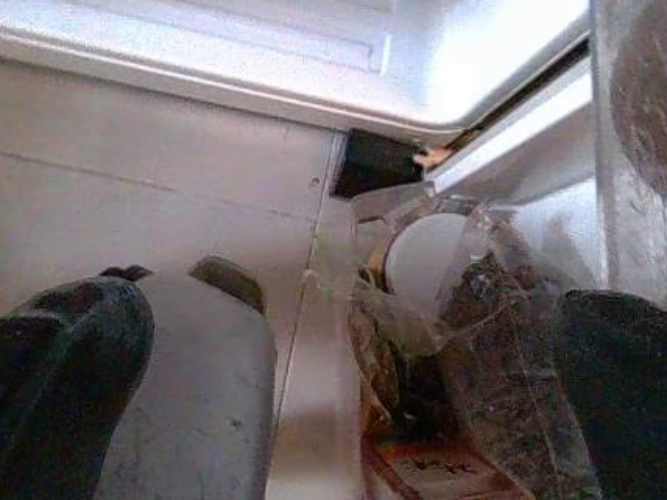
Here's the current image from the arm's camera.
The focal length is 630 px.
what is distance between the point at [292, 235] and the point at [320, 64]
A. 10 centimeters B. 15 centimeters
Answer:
B.
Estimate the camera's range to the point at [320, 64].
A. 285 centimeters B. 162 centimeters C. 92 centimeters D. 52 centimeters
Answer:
D.
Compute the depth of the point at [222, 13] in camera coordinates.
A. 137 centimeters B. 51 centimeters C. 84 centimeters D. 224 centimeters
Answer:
B.
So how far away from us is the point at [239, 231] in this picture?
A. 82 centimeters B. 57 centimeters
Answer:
B.
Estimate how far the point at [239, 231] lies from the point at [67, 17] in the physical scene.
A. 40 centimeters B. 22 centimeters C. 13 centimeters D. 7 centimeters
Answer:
B.
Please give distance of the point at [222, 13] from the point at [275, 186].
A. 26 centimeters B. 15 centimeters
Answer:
B.
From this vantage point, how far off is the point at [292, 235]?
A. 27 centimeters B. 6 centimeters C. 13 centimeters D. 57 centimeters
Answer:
D.
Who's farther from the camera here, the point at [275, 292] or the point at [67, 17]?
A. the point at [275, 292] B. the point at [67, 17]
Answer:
A.
